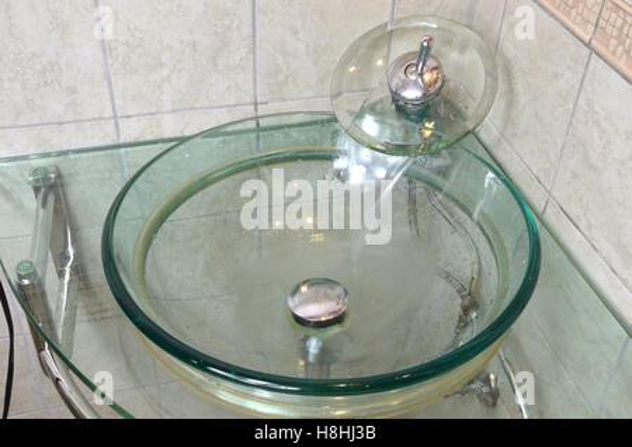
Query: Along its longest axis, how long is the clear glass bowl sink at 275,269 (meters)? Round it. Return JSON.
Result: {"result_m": 0.45}
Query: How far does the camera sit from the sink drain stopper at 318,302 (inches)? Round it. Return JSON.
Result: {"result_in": 43}
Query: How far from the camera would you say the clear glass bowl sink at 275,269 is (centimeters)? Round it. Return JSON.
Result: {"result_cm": 116}
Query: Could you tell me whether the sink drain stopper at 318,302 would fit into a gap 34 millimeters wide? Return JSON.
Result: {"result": false}
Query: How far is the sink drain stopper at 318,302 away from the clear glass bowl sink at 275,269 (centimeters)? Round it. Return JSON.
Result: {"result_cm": 8}
